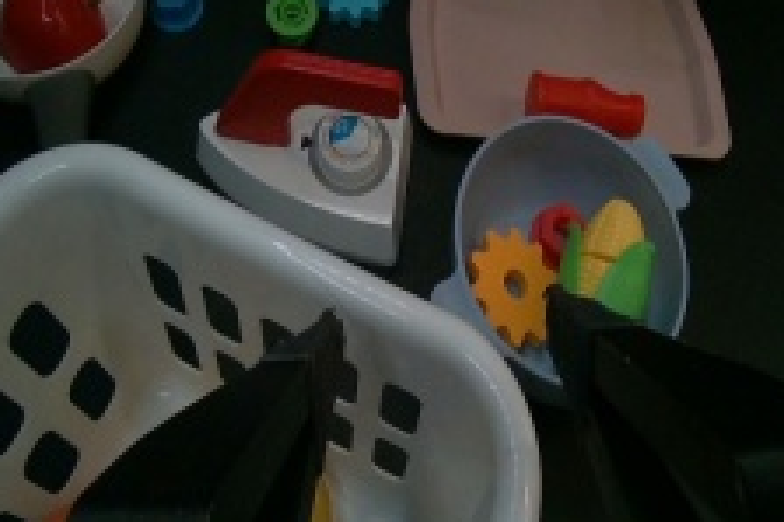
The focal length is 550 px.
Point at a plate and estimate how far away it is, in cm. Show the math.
Location: (484, 12)
Opposite edges: (411, 29), (711, 58)
Span in the image = √((711 - 411)² + (58 - 29)²) = 301 px
Physical span ≈ 24.3 cm
Depth = focal length × physical span / span in the image = 550 × 24.3 / 301 = 44.4 cm
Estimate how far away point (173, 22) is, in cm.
40.3
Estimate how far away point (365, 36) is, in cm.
42.2
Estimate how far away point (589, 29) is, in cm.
45.4
